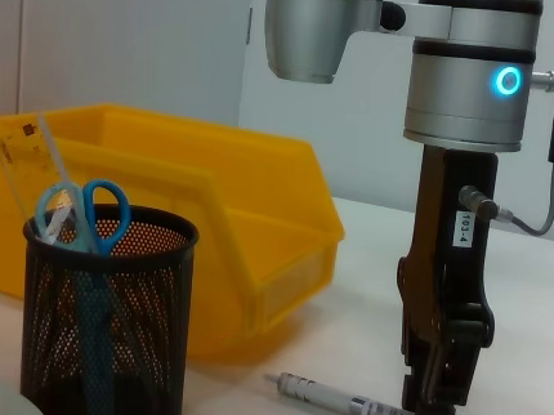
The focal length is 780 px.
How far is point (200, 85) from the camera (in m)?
0.845
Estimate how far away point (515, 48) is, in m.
0.341
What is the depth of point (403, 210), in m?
0.886
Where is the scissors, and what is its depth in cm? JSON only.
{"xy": [88, 240], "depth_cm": 36.8}
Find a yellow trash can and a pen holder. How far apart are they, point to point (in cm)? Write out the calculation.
Yellow trash can: pixel (251, 188), depth ≈ 57.5 cm
Pen holder: pixel (106, 317), depth ≈ 35.1 cm
Difference across the image ≈ 7.7 cm
Depth difference = 57.5 − 35.1 = 22.4 cm
Straight-line distance = √(difference across the image² + depth difference²) = √(7.7² + 22.4²) = 23.7 cm
